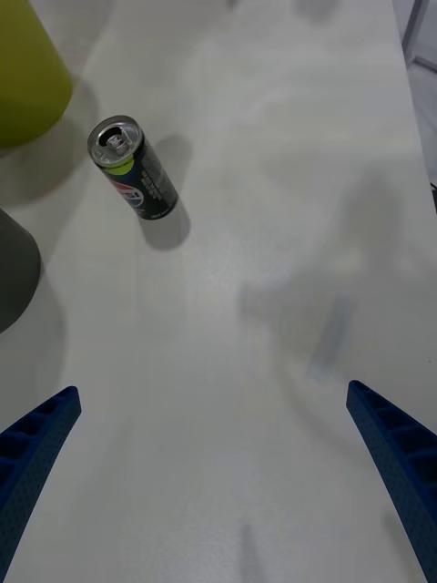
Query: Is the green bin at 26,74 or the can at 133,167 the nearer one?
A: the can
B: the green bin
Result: A
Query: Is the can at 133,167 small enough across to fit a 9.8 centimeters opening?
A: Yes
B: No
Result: A
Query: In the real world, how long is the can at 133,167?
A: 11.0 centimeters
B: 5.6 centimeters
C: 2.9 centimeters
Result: A
